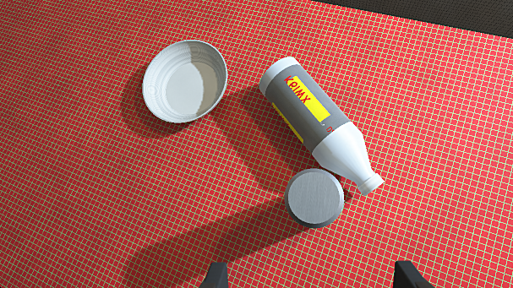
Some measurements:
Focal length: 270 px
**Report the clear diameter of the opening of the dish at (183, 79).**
Around 133 mm.

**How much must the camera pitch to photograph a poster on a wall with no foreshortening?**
Around 70°.

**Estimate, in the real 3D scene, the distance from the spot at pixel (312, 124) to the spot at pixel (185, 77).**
Around 239 mm.

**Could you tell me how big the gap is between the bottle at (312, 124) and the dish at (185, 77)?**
Around 52 mm.

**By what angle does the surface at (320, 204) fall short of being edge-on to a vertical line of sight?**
Around 90°.

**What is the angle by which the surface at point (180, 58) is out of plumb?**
Around 47°.

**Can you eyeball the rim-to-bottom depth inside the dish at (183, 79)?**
Around 26 mm.

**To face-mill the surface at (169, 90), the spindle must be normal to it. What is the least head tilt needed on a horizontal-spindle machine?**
Around 88°.

